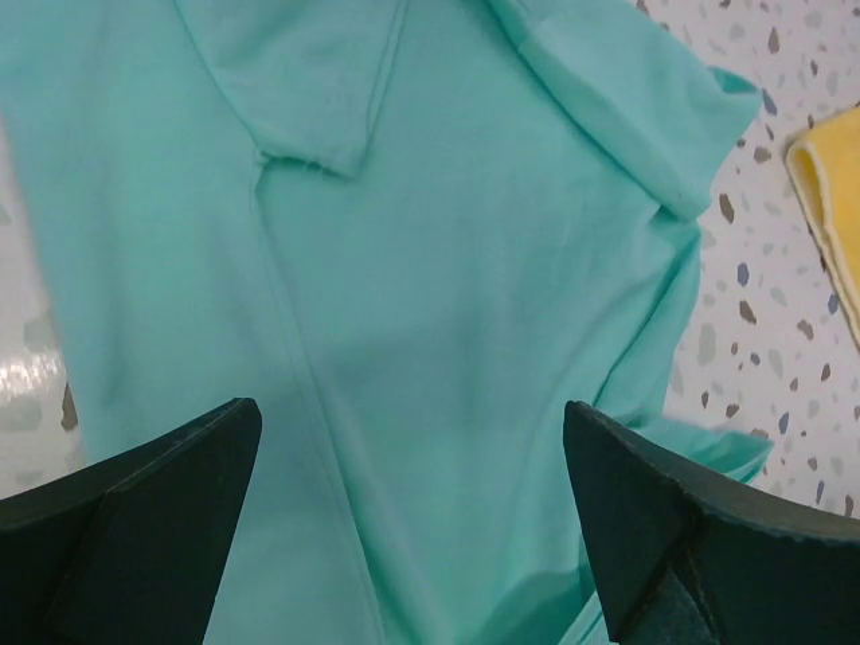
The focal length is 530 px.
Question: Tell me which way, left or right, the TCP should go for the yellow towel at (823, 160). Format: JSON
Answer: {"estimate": "right"}

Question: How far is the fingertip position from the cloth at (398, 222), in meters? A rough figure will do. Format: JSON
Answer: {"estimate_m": 0.12}

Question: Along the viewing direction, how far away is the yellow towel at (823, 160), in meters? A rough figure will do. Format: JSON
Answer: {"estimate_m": 0.38}

